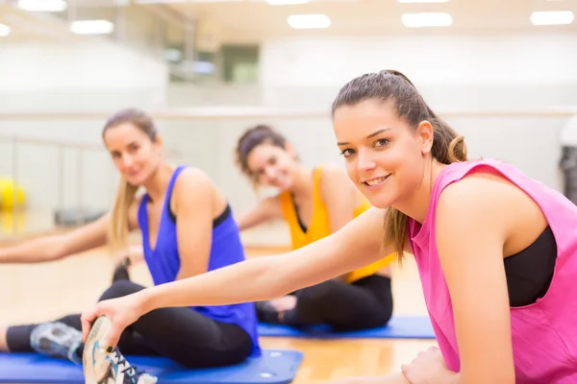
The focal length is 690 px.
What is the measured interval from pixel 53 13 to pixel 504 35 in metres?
5.28

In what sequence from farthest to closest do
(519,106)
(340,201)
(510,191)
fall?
(519,106), (340,201), (510,191)

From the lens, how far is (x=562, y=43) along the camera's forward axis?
8125 mm

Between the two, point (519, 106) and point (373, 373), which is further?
point (519, 106)

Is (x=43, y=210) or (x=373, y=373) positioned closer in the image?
(x=373, y=373)

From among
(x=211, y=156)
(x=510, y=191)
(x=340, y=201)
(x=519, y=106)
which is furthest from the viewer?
(x=519, y=106)

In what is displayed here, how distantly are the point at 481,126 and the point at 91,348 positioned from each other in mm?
3934

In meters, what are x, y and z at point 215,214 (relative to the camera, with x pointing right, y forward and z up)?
(-0.20, 1.94, -0.06)

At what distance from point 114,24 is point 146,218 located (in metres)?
5.17

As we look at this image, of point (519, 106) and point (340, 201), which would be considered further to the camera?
point (519, 106)

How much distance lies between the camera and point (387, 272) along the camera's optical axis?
8.24 ft

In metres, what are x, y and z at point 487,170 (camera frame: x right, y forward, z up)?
(0.28, 0.96, 0.03)

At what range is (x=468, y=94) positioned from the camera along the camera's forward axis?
307 inches

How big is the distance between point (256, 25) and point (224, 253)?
722 centimetres

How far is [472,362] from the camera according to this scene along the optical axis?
2.96ft

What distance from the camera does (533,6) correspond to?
25.2 feet

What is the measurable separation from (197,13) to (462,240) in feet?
26.0

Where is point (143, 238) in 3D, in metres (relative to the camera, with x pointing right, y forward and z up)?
(-0.42, 2.01, -0.14)

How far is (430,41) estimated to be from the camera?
8.48 m

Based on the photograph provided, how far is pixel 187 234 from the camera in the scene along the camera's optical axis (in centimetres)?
183

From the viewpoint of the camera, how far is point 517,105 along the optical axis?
7.34 meters

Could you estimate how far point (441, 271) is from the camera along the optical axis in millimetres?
1020

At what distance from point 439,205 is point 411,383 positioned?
0.47 metres
